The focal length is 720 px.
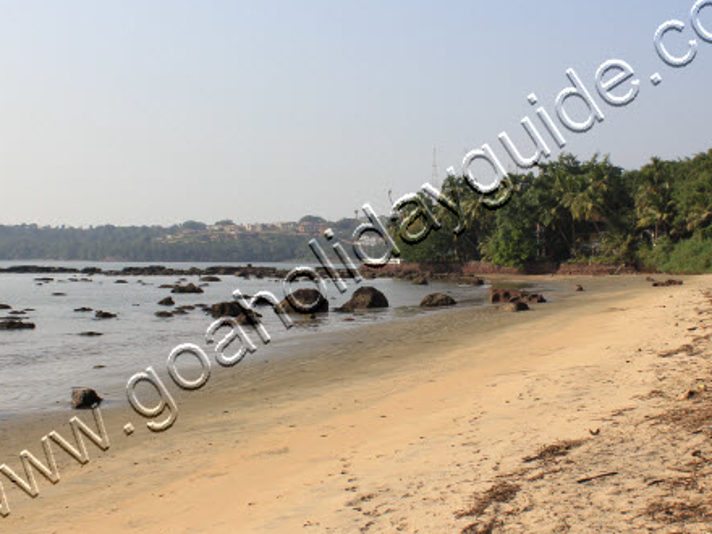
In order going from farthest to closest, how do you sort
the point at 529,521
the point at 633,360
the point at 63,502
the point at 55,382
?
the point at 55,382 → the point at 633,360 → the point at 63,502 → the point at 529,521

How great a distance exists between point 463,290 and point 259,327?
105 feet

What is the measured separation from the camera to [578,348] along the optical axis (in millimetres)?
16614

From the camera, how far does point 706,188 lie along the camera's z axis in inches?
2659

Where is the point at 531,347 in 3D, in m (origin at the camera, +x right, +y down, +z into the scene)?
(4.67, 2.13, 19.04)

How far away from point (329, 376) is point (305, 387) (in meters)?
1.52

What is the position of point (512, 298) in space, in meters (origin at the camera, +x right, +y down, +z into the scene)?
(9.14, 1.85, 41.92)

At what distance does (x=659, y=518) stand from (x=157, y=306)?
48.8 meters

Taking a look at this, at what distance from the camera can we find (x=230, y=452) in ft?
34.9

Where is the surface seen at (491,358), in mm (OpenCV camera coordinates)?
(3342, 2256, 17760)

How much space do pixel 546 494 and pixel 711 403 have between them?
3308mm

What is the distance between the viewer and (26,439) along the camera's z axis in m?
13.0

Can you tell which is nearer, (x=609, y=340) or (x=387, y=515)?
(x=387, y=515)

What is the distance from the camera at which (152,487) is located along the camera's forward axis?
922 centimetres

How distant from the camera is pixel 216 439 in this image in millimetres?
11690

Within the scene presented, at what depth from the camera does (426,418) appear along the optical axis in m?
10.8

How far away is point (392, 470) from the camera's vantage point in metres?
7.99

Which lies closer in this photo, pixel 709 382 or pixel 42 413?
pixel 709 382

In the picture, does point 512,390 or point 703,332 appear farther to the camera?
point 703,332

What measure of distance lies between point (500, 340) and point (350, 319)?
15535 millimetres

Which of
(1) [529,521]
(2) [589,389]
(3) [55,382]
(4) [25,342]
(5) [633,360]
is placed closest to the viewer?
(1) [529,521]

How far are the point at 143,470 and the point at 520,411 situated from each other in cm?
525

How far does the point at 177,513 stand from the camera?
7.93 meters
